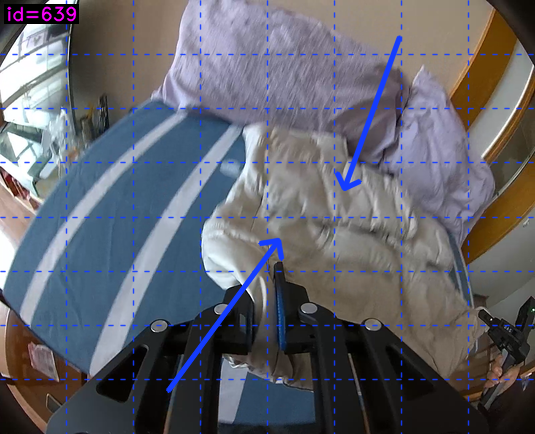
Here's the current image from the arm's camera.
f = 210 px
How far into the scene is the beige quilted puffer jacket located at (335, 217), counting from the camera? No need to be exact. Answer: That's 30 cm.
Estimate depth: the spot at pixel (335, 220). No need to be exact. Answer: About 30 cm.
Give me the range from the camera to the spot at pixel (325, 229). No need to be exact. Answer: Maybe 29 cm.
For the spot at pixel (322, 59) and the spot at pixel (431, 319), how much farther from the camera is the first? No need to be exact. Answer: 10 cm behind.
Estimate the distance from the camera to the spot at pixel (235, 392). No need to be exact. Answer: The spot at pixel (235, 392) sits about 16 cm away.
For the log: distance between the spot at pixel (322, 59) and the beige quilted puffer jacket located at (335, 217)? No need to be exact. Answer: Best guess: 35 cm.
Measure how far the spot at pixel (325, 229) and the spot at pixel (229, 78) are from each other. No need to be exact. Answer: About 38 cm, straight-line.
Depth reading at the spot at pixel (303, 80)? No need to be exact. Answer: It's roughly 38 cm from the lens.
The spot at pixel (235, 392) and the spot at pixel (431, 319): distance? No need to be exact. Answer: Close to 33 cm.
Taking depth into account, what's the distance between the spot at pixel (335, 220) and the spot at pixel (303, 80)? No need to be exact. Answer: My estimate is 32 cm.
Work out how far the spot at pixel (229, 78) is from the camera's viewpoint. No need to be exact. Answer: The depth is 38 cm.
